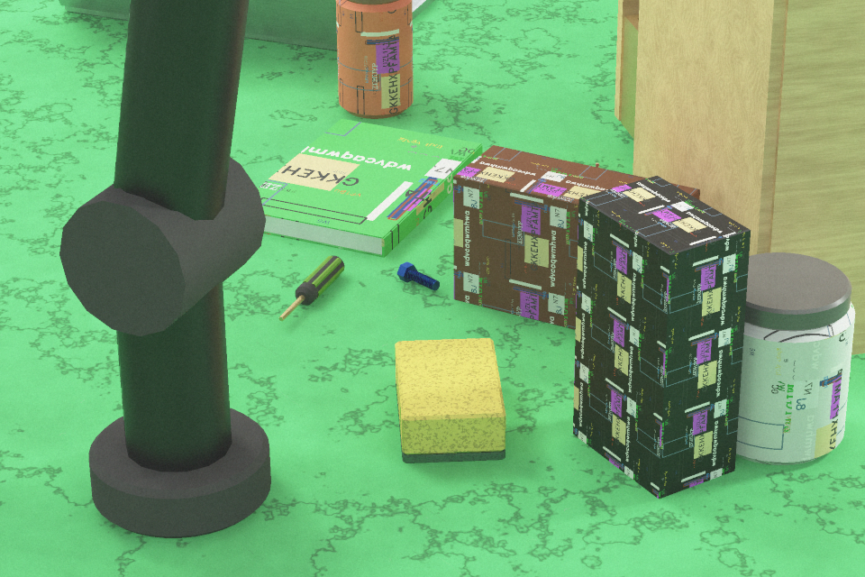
(1) Is the surface at (x=614, y=416) less than 3.5 m from the camera?
Solution: yes
(2) The surface at (x=815, y=416) nearer to the lens than the book at (x=363, y=186)?
Solution: yes
(3) Along the viewing direction, how far away is the bolt at (x=413, y=274)? Reply in plain English.
Solution: The z-distance from the camera to the bolt at (x=413, y=274) is 1.65 m.
(4) From this vantage point, how far off is the surface at (x=625, y=155)? Reply in plain English.
Solution: The camera sees the surface at (x=625, y=155) at a depth of 1.85 m.
